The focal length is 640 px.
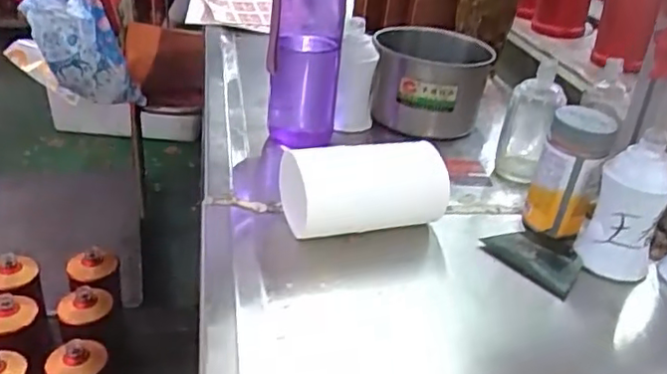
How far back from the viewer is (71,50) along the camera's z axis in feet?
4.100

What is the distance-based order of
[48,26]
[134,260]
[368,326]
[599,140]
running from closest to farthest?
[599,140], [368,326], [48,26], [134,260]

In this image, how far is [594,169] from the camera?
0.534m

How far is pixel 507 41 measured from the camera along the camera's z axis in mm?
926

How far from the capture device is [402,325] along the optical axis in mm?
599

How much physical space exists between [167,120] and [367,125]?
3.613 ft

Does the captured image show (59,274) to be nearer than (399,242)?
No

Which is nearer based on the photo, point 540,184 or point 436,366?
point 540,184

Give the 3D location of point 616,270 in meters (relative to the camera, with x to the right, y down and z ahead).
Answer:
(0.229, 0.067, 0.518)

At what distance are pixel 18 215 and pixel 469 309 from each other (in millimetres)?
1216

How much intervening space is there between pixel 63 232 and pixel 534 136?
1121 mm

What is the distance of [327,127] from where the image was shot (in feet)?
2.282

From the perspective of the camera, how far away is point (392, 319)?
23.52 inches

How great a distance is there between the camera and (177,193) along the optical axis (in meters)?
1.910

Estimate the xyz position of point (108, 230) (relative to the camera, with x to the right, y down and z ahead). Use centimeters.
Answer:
(-49.1, 9.4, 139.7)

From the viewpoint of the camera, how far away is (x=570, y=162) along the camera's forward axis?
52.9 centimetres

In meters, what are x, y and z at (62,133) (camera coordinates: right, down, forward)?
(-0.962, -0.189, 2.275)

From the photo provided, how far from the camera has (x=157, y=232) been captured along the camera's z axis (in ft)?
6.004

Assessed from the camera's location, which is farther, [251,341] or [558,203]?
[251,341]

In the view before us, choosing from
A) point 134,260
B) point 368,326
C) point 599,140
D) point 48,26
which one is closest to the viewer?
point 599,140

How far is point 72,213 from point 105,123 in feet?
2.617

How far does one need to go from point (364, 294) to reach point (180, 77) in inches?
37.29

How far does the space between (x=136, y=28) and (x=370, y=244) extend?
3.992 ft
